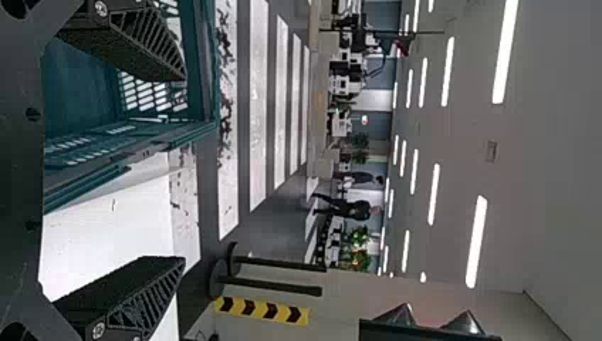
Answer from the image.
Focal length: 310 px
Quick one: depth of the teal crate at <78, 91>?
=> 387 millimetres
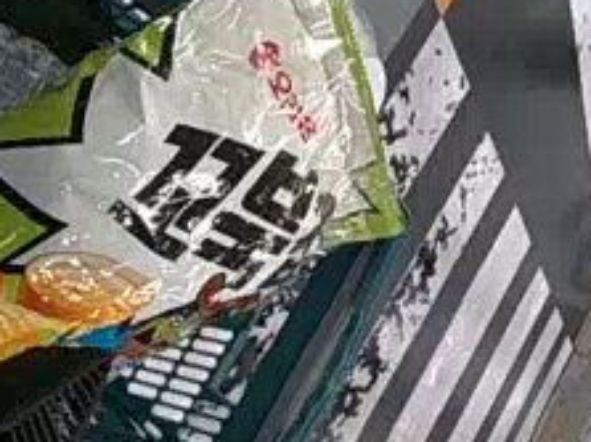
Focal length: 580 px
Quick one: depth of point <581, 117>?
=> 3383 millimetres
